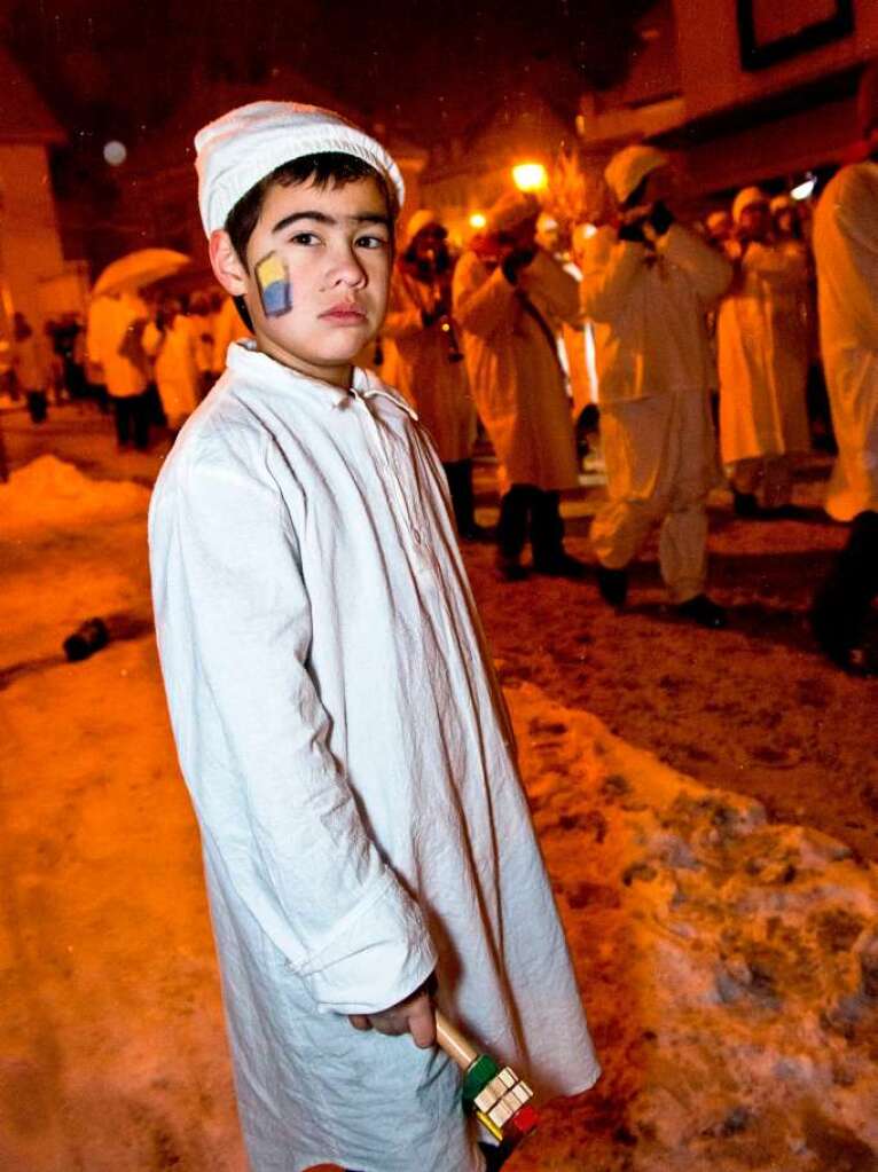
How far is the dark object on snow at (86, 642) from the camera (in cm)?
565.2
